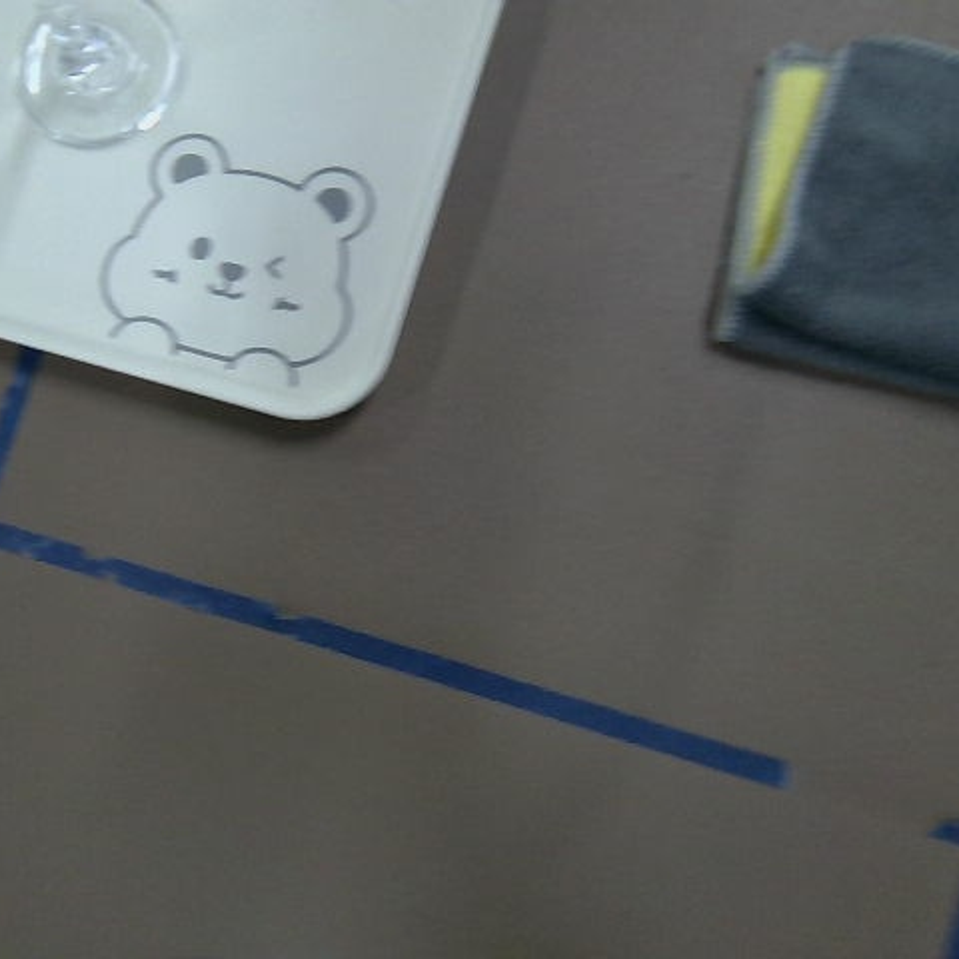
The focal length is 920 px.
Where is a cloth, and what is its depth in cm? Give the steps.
Pixel: (926, 222)
Opposite edges: (875, 384), (948, 50)
Apparent size = √((948 - 875)² + (384 - 50)²) = 342 px
Actual size ≈ 13.2 cm
Distance = focal length · actual size / apparent size = 920 · 13.2 / 342 = 35.5 cm
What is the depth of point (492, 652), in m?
0.342
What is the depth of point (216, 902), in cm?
33.8
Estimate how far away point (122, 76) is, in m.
0.381
